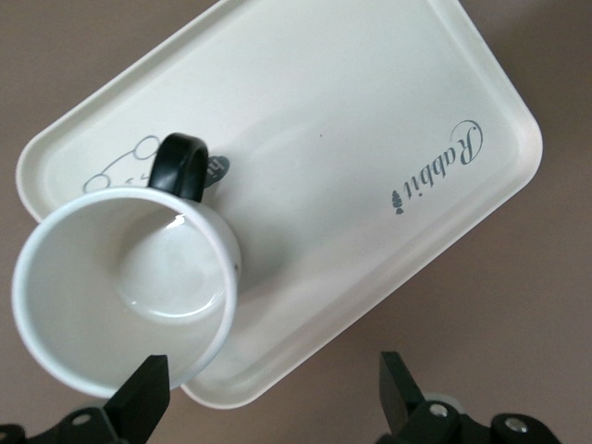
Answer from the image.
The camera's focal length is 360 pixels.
Input: Where along the depth axis is pixel [109, 96], counting from the camera in millimetres? No need to be exact. Spell it out.
Output: two hundred thirty-one millimetres
Input: Judging from the image, how far is pixel [228, 27] from pixel [91, 64] in millimetres? No need to be exact. Spell it out.
Output: ninety-three millimetres
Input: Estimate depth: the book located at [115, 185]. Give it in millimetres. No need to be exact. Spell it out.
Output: book not found
Input: Point to the tray.
Output: [369, 111]
